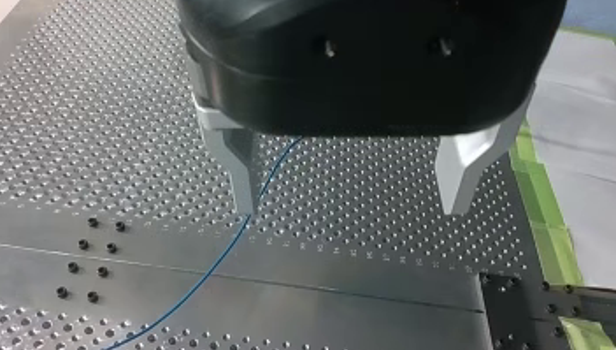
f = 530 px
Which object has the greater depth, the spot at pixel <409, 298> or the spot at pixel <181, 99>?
the spot at pixel <181, 99>
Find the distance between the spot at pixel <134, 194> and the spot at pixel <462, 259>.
400mm
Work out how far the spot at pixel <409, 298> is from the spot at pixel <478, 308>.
78mm
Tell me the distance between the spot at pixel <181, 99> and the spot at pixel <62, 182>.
208mm
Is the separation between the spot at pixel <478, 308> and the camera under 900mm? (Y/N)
Y
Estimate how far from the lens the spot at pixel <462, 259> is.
641mm
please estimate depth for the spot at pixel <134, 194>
634mm
